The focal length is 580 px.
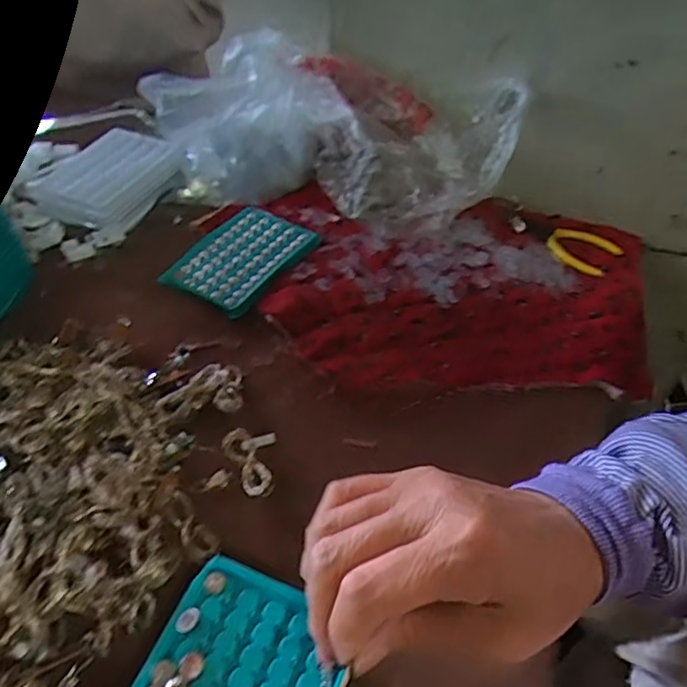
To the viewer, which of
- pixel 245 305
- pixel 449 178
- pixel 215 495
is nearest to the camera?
pixel 215 495

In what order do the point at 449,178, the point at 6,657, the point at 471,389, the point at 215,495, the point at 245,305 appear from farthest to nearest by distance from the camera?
the point at 449,178 > the point at 245,305 > the point at 471,389 > the point at 215,495 > the point at 6,657

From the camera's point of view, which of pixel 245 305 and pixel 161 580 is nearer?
pixel 161 580

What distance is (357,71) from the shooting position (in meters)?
0.580

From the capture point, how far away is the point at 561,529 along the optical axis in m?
0.254

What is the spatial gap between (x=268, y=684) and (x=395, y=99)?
0.500 meters

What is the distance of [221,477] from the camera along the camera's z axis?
0.378m

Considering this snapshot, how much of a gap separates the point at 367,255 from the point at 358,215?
51 millimetres

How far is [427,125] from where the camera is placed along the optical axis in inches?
22.42

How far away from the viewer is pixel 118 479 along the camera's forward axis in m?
0.350

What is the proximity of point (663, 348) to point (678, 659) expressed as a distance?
432mm

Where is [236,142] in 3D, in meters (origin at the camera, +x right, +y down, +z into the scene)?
(-0.109, -0.203, 0.591)

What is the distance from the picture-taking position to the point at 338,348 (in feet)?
1.532

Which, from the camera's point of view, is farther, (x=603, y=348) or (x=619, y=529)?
(x=603, y=348)

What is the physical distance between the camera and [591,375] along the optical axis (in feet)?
1.501

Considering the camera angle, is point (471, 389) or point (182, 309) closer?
point (471, 389)

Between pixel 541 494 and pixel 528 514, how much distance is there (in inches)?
1.19

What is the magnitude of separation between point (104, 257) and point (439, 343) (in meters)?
0.322

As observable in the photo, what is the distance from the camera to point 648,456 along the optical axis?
0.962 ft

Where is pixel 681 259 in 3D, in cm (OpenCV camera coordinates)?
(34.2, -8.5, 59.1)

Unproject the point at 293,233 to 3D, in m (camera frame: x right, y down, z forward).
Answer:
(-0.048, -0.106, 0.564)

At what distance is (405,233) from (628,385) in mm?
242

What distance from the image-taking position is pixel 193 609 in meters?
0.304
